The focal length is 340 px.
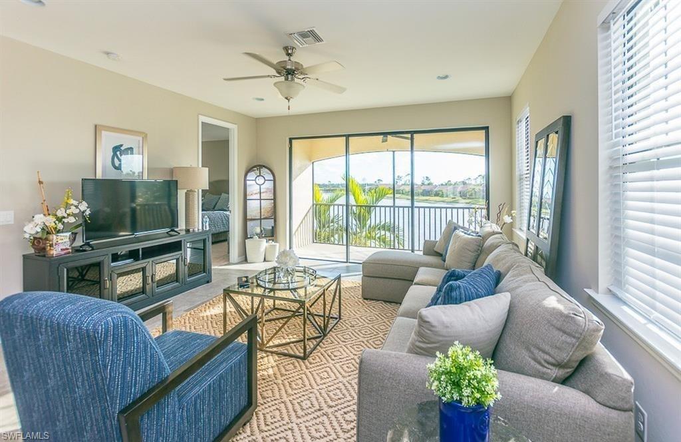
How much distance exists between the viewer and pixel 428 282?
10.2ft

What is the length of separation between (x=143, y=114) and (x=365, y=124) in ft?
11.0

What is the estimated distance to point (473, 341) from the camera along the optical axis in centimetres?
135

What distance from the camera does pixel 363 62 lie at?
12.1 feet

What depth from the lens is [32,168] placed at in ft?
10.7

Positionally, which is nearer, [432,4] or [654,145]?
[654,145]

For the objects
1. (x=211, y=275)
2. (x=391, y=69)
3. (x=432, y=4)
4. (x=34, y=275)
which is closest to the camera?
(x=432, y=4)

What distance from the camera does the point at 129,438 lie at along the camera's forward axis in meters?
1.15

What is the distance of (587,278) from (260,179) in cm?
548

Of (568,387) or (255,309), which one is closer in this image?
(568,387)

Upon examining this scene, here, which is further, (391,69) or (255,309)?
(391,69)

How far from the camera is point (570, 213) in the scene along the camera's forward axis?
2.30 metres

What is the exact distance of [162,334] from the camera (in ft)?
6.82

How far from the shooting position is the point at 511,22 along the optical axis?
2857 millimetres

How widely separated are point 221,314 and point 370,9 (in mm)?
3175

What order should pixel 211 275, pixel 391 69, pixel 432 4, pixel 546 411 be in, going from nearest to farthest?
pixel 546 411
pixel 432 4
pixel 391 69
pixel 211 275

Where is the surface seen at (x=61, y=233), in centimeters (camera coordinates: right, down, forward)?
(-268, 12, 323)

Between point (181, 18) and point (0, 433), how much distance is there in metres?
3.00

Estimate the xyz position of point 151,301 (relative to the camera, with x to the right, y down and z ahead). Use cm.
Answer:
(-220, 94, 392)

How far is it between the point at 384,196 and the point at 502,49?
3025 mm

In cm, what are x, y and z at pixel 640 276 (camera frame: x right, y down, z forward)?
(140, 26, 157)

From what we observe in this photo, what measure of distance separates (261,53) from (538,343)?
3479mm

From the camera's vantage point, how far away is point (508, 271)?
210cm
